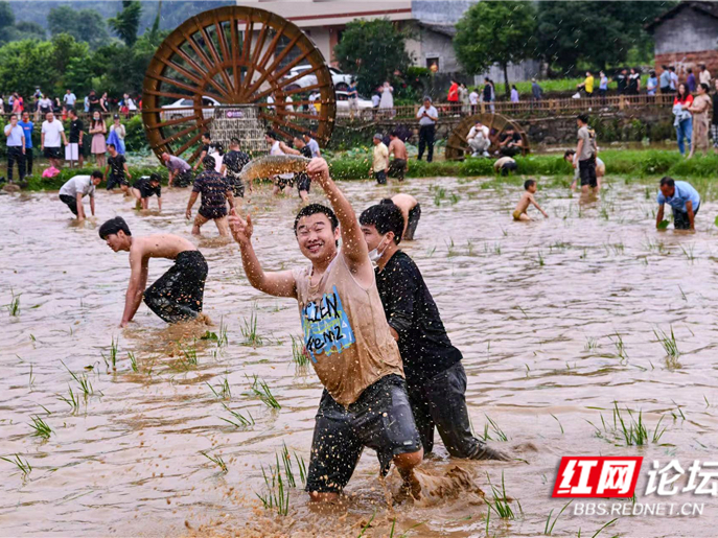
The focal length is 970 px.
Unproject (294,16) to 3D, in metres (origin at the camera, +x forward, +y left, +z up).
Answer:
(50.74, 3.40, 13.28)

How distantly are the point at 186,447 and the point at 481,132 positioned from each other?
71.4 feet

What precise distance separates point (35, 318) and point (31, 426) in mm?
3869

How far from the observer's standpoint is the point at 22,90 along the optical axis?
163 ft

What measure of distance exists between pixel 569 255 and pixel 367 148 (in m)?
18.6

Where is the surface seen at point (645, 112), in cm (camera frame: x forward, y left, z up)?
(3009, -887, 486)

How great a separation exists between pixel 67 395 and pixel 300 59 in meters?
19.5

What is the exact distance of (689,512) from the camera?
14.5 ft

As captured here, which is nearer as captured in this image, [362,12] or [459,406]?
[459,406]

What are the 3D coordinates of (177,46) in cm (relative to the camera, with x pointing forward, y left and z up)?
(2559, 482, 591)

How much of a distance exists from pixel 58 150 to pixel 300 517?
73.8 feet

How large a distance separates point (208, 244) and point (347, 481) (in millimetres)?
9913

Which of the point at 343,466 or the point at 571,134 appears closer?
the point at 343,466

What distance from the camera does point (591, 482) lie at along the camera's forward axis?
4.79 meters

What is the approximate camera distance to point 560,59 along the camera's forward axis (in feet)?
150

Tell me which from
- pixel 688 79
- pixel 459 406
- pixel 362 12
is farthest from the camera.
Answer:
pixel 362 12

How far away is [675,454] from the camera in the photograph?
5.09 m

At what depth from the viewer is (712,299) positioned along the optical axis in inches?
357

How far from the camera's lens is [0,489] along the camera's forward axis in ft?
16.6

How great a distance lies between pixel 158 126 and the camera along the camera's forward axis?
26194mm

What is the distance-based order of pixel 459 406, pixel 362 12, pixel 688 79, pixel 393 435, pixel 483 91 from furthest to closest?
pixel 362 12
pixel 483 91
pixel 688 79
pixel 459 406
pixel 393 435

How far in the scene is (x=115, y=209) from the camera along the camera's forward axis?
19186 millimetres
